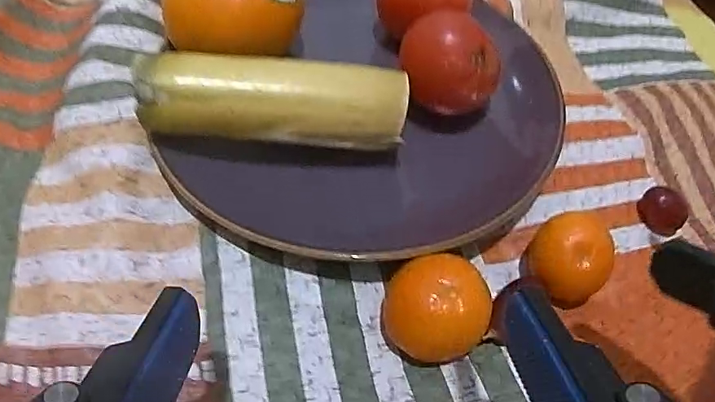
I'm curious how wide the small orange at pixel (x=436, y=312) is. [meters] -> around 0.036 m
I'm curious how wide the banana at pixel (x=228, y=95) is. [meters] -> around 0.032 m
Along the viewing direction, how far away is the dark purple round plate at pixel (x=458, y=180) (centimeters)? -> around 20.7 cm
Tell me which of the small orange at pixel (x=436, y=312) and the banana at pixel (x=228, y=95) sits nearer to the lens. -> the small orange
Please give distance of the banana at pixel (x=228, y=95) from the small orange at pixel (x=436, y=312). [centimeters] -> around 10.6 cm
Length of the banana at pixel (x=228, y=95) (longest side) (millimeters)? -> around 103 mm
